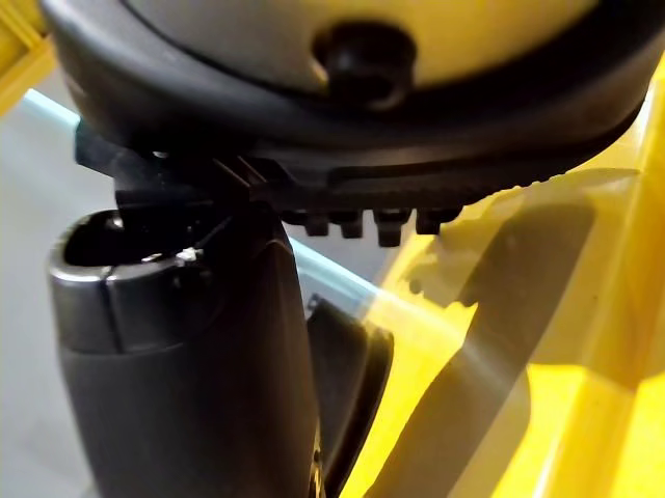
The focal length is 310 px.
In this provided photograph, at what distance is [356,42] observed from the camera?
42 millimetres

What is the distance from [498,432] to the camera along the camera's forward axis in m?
0.078

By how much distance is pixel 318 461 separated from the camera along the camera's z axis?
0.072 meters

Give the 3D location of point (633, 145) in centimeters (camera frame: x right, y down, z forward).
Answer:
(8.6, -3.2, 9.0)

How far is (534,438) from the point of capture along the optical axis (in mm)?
72

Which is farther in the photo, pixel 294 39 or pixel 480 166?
pixel 480 166

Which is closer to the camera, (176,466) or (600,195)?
(176,466)

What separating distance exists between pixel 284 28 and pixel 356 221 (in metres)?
0.060

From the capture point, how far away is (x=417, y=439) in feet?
0.285

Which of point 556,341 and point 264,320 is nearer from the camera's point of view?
point 264,320

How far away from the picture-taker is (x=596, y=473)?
65mm

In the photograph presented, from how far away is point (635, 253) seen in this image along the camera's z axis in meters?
0.069

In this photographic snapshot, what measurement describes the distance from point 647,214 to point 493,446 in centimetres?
6.9

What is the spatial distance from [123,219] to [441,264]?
92mm

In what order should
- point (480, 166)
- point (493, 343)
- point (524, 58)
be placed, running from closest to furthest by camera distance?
1. point (524, 58)
2. point (480, 166)
3. point (493, 343)

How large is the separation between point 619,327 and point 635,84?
50 millimetres

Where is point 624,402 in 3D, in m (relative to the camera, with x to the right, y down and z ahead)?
(0.061, 0.032, 0.066)

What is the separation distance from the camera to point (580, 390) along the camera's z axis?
7.0 centimetres

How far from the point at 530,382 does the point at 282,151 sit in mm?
82

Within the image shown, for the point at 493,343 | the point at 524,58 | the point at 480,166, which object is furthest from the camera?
the point at 493,343

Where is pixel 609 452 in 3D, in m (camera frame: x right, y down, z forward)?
(0.057, 0.042, 0.064)

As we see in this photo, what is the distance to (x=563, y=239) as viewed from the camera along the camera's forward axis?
8.0cm

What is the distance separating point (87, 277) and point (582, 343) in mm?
98
